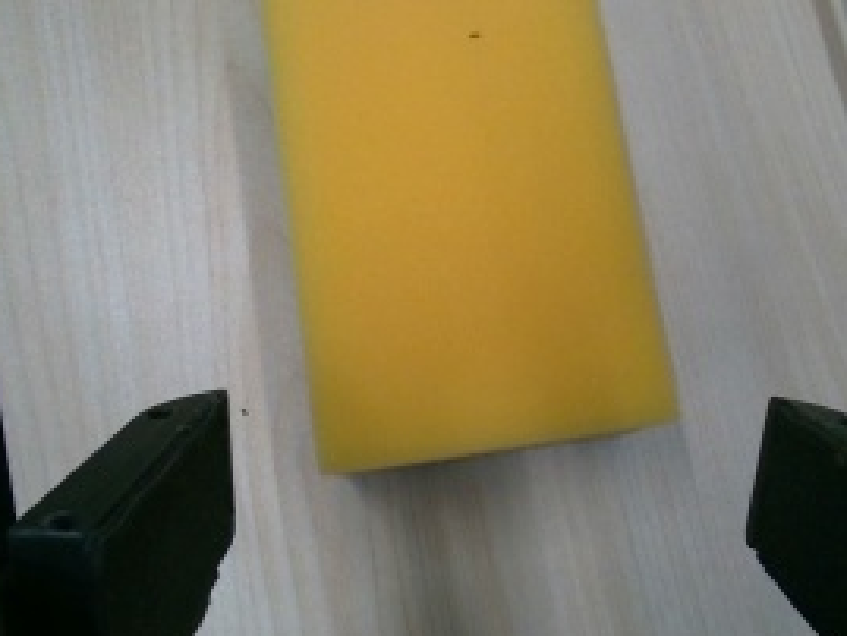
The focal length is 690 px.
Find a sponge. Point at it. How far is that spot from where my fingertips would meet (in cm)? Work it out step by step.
Where the fingertips would meet: at (478, 417), depth ≈ 11.2 cm
Sponge: at (467, 221), depth ≈ 13.1 cm
Forward = object depth - fingertip depth = 13.1 - 11.2 = 1.9 cm
Right of the fingertips ≈ -0.1 cm
Down from the fingertips ≈ -3.6 cm
Distance = √(forward² + right² + down²) = √(1.9² + (-0.1)² + (-3.6)²) = 4.1 cm
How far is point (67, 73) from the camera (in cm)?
17.2
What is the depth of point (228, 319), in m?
0.165
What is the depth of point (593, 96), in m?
0.138
